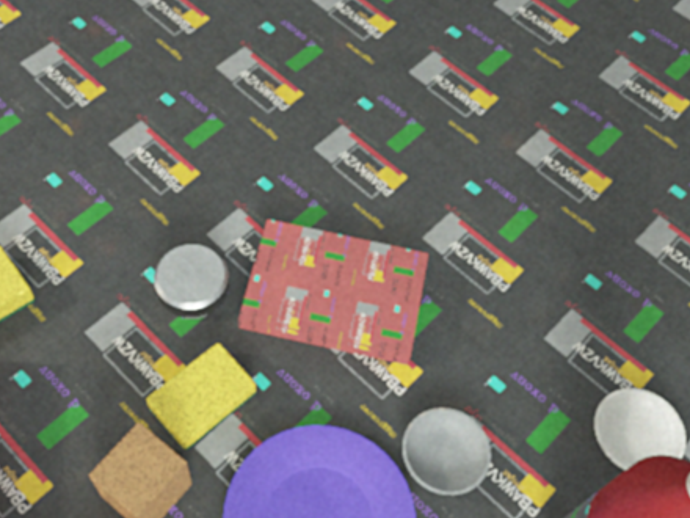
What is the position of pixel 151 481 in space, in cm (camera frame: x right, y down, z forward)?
(-18.6, 21.3, 84.8)

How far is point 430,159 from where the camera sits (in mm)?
1163

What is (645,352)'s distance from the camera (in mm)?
1053

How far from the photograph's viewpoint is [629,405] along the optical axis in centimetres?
101.2

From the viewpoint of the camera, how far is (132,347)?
100.0 cm

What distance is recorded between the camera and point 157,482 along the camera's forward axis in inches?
33.37

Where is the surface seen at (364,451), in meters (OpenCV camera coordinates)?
(0.021, 0.204, 0.952)

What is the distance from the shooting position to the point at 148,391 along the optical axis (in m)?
0.977

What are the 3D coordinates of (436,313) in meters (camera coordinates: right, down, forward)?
(0.107, 0.064, 1.055)

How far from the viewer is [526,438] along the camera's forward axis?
0.989 m

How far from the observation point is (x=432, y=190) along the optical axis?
3.736ft

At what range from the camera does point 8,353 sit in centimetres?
98.4
